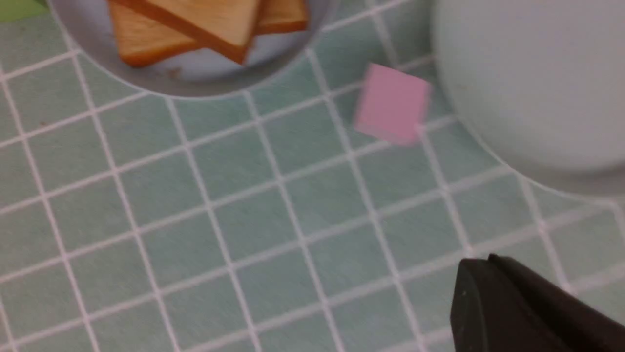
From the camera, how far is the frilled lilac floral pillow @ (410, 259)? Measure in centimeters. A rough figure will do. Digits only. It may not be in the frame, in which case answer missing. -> missing
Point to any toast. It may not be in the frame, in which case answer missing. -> (205, 25)
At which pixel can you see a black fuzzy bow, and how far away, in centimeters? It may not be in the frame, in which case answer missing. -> missing
